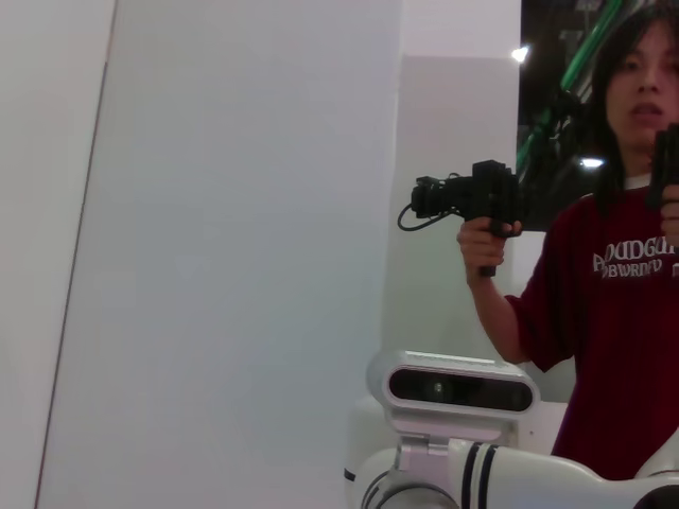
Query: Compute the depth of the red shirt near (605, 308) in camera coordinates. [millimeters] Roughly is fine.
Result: Approximately 998 millimetres
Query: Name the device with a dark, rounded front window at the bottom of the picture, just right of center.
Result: A camera mounted on a robot arm
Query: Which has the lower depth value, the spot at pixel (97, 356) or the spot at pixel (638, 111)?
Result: The spot at pixel (97, 356)
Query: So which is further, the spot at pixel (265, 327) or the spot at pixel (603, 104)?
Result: The spot at pixel (603, 104)
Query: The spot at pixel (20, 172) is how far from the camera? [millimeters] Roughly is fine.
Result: Approximately 680 millimetres
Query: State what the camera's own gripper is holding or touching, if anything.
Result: No gripper fingers are visible at the edge of the view, and nothing is seen being held by one.
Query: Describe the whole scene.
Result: A person with long dark hair and a dark red T-shirt stands on the right, holding up black handheld devices. In front of them, at the bottom, is part of a white robot arm with a camera mounted on it. Plain pale panels fill most of the left side.
